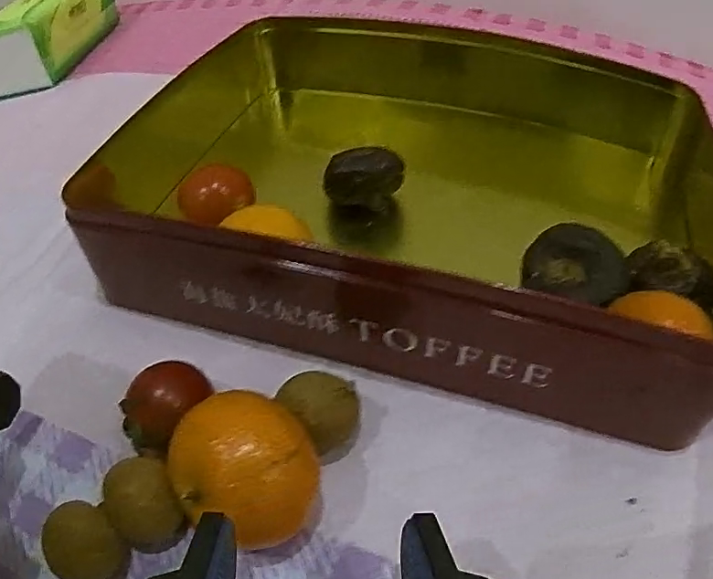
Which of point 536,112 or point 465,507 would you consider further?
point 536,112

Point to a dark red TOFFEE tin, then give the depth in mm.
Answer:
(412, 336), 162 mm

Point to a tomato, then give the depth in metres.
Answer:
(216, 193), 0.214 metres

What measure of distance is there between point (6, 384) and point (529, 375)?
0.531ft

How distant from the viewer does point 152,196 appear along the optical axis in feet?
0.79

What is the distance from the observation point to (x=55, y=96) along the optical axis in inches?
14.23

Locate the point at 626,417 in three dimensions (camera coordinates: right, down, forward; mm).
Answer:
(82, 36, 153)

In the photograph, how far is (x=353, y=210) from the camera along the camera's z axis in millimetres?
239

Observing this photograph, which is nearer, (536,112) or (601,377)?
(601,377)

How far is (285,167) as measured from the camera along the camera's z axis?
0.26 meters

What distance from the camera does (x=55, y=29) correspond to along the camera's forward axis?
1.186 ft

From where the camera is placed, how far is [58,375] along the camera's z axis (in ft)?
0.61

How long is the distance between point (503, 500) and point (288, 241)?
95mm

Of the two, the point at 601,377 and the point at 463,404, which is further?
the point at 463,404

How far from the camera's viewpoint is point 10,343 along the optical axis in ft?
0.65

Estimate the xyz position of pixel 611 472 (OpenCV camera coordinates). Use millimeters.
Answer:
(80, 53, 153)

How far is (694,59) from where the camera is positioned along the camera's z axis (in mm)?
357

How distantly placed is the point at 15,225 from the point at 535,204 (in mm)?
256

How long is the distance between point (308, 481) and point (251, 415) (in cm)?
2.1
